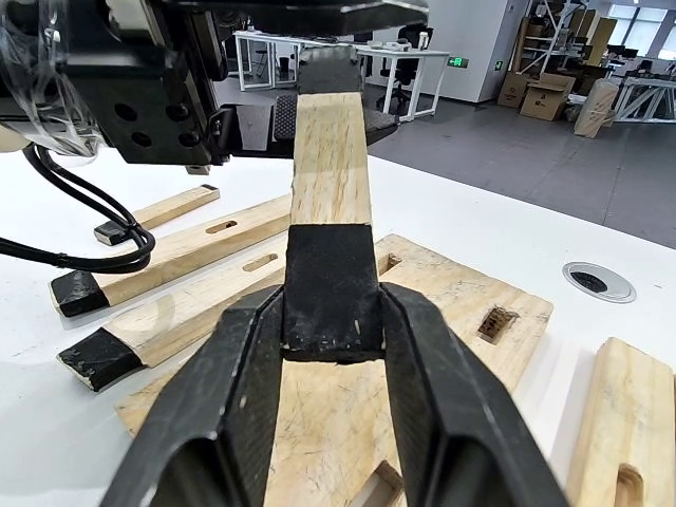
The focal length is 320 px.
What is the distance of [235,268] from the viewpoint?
9.56 inches

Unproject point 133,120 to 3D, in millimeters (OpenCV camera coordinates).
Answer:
(-70, -52, 111)

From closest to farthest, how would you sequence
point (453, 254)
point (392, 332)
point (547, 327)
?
1. point (392, 332)
2. point (547, 327)
3. point (453, 254)

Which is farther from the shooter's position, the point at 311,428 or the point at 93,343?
the point at 93,343

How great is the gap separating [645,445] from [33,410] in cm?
31.5

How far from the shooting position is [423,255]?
0.875 ft

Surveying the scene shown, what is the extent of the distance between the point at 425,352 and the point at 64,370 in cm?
22.4

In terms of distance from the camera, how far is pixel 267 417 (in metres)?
0.073

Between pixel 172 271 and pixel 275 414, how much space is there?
205mm

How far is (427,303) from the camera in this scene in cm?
8.0

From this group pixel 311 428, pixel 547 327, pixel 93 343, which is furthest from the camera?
pixel 547 327

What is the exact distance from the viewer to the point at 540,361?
217mm

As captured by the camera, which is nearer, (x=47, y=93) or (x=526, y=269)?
(x=47, y=93)

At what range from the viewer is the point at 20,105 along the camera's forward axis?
4.34 inches

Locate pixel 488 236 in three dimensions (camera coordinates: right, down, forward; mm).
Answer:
(165, -40, 348)

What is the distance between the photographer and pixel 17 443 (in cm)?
15.7

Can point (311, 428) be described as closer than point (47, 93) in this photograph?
No

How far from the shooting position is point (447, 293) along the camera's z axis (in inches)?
9.03

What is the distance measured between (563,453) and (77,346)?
0.273m

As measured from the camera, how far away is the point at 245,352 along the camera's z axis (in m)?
0.065

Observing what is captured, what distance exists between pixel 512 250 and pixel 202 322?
297mm

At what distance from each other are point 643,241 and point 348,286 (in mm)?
428

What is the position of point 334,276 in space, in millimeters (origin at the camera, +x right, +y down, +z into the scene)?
(0, 1, 101)
